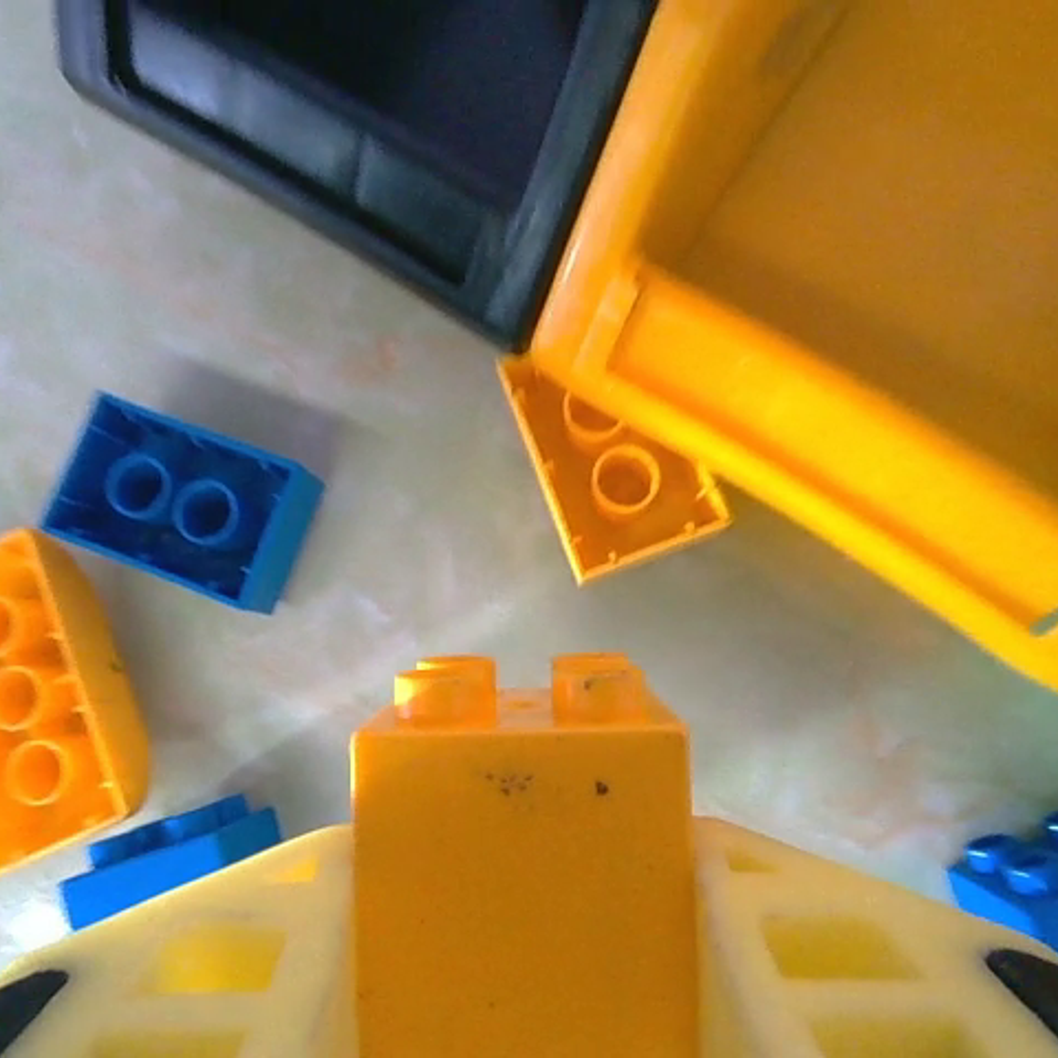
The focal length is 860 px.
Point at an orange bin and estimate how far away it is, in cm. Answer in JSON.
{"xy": [884, 263], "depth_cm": 19.1}
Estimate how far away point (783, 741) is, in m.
0.181
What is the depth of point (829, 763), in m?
0.180
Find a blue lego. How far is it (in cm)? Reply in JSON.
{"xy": [159, 494], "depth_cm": 18.4}
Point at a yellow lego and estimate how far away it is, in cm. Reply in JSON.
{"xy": [42, 737], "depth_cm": 17.5}
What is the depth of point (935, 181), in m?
0.193
